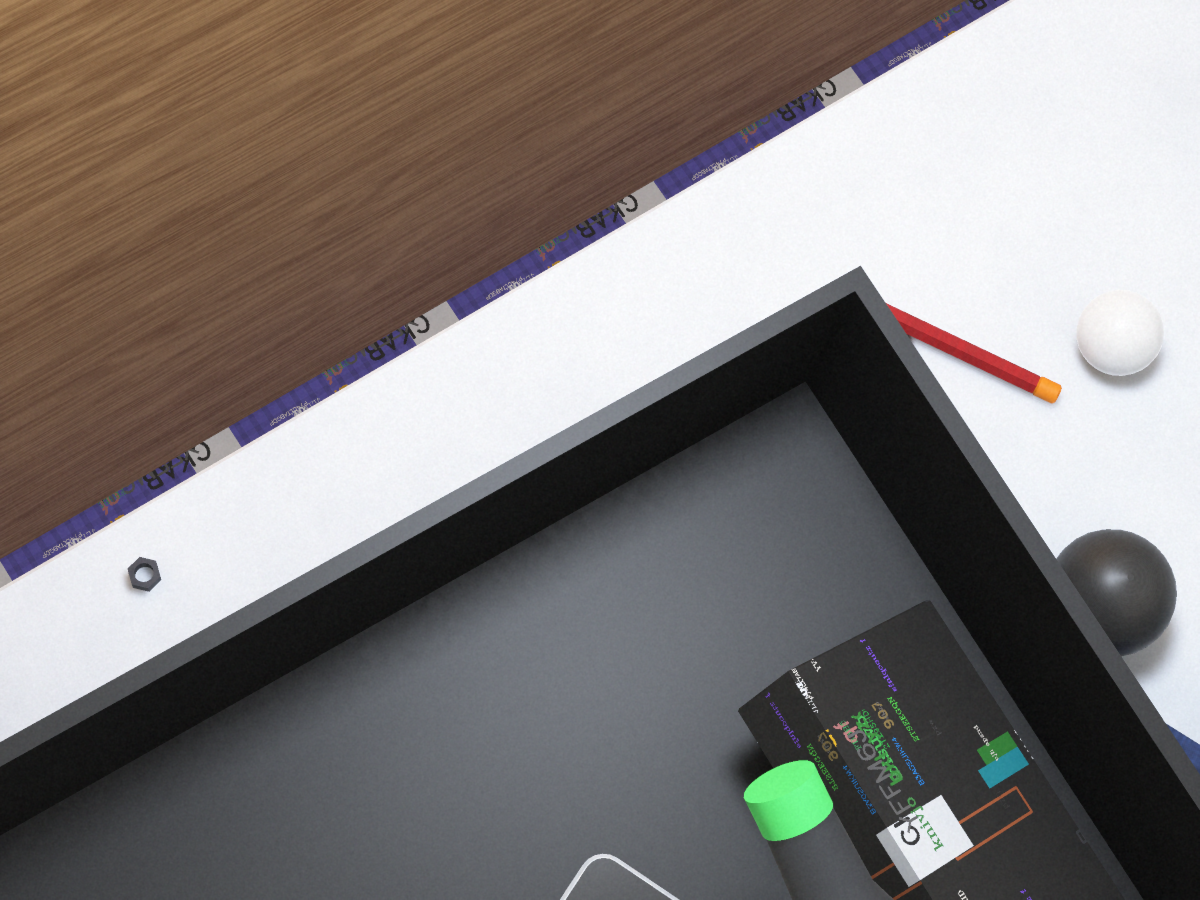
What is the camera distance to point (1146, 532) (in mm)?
1116

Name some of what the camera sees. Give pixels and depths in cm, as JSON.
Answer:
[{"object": "nut", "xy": [139, 565], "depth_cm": 106.1}, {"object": "pencil", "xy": [977, 356], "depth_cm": 112.4}]

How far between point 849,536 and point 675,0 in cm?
60.9

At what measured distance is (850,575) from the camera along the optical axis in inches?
43.04

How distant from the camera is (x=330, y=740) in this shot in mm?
1048

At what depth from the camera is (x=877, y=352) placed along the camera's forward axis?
1.020m

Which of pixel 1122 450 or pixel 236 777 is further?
pixel 1122 450

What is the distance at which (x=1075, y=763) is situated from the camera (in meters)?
1.053

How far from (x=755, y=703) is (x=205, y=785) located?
239 mm

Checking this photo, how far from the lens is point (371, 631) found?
3.492ft

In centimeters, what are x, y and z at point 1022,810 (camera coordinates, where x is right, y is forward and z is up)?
(17.8, 102.3, -15.2)

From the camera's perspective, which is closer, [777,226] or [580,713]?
[580,713]

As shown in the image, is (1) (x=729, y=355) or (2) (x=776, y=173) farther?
(2) (x=776, y=173)

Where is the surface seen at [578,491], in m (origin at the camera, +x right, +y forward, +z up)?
(-0.009, 1.056, -0.018)

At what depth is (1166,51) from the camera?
119.2 cm

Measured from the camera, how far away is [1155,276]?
45.48 inches

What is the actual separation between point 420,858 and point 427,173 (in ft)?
2.221

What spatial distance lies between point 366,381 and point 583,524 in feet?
0.390
